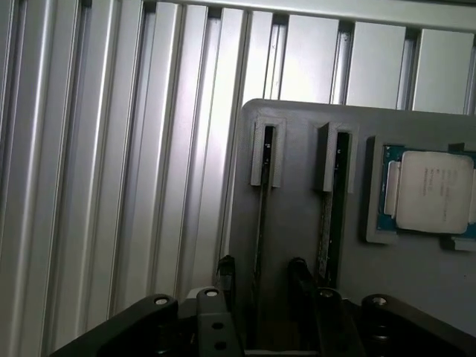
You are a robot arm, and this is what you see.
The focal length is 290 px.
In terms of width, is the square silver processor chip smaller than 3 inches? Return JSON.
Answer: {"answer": true}
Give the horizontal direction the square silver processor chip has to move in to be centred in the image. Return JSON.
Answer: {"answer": "left"}
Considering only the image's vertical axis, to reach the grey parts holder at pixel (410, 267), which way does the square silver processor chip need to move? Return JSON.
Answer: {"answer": "down"}
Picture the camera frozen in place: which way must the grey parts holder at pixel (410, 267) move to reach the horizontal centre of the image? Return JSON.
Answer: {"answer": "left"}
